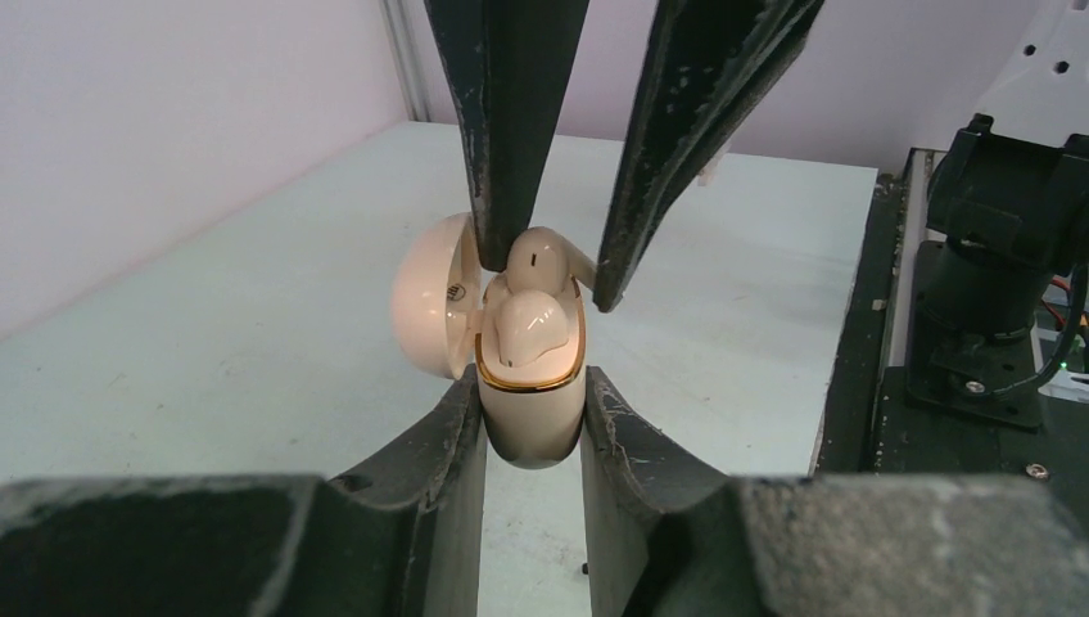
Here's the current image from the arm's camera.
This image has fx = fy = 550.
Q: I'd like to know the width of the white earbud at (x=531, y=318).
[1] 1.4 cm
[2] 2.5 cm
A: 1
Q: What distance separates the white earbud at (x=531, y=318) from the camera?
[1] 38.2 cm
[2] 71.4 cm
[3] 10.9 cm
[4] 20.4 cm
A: 3
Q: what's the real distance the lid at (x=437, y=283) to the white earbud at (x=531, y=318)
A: 1.9 cm
